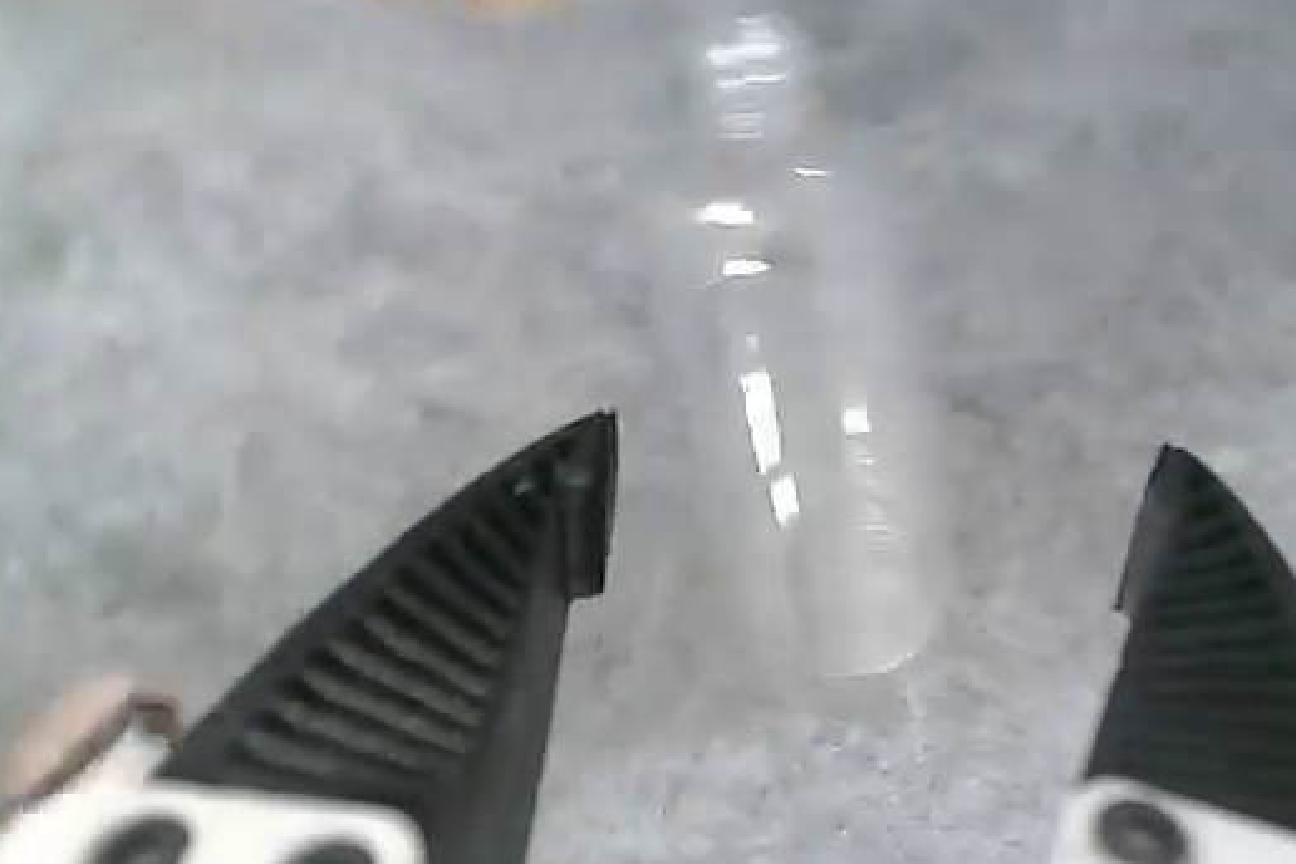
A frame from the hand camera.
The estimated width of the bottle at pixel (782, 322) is 45 mm.
